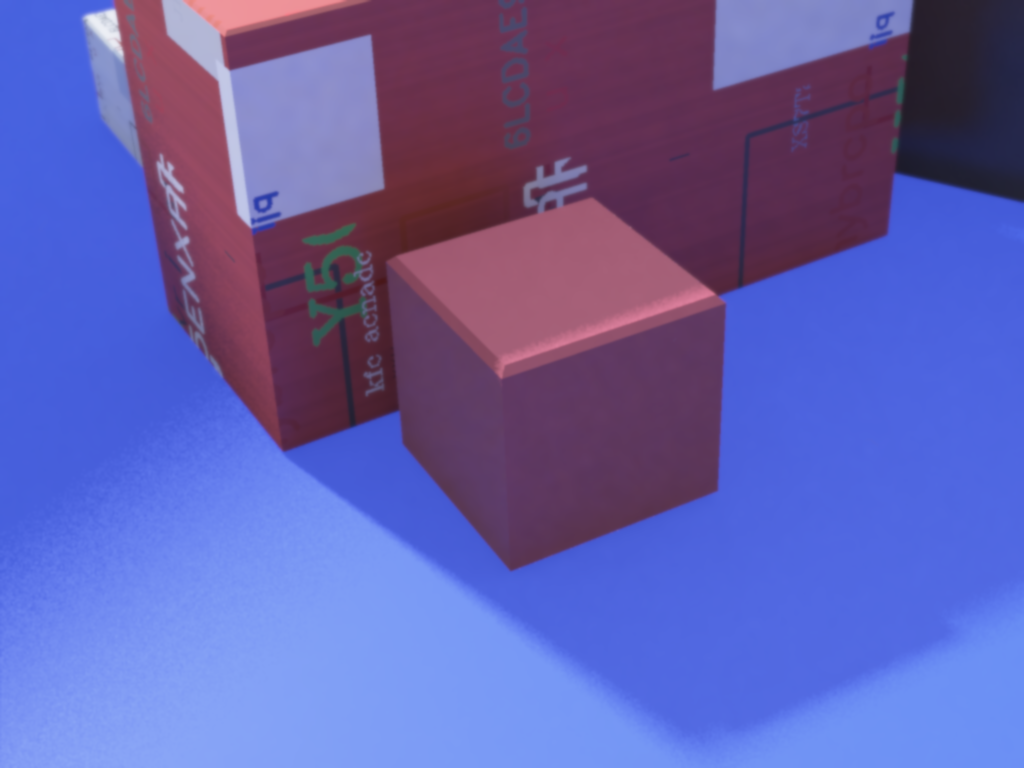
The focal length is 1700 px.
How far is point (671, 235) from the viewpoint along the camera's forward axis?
1.218 feet

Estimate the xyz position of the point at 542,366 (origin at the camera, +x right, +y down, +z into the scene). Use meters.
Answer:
(0.005, -0.003, 0.290)

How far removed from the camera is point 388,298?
0.339m

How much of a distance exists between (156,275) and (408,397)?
10.2 cm

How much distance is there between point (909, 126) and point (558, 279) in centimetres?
15.5

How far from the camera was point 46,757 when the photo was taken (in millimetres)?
279

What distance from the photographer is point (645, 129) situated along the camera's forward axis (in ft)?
1.157

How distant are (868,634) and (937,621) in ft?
0.042

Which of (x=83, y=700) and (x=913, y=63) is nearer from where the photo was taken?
(x=83, y=700)

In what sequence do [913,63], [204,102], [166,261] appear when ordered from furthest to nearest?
[913,63] > [166,261] > [204,102]

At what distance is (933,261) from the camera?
39.9 centimetres

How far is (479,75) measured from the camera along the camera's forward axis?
0.325 meters

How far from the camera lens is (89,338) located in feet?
1.259

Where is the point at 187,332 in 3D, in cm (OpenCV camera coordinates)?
(-7.3, -1.2, 38.2)

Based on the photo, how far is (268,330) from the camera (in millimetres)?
328

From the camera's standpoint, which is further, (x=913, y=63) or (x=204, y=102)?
(x=913, y=63)

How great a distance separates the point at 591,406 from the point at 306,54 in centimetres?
8.1
